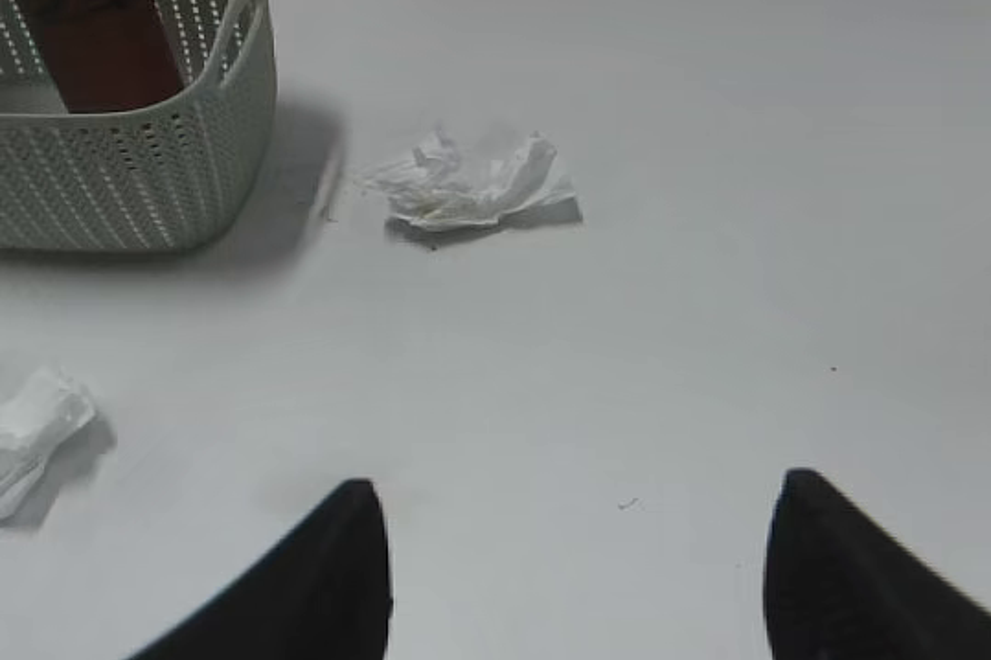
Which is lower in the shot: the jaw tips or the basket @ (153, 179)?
the jaw tips

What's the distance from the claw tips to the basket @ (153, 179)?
approx 0.329 m

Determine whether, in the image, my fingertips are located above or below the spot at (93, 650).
above

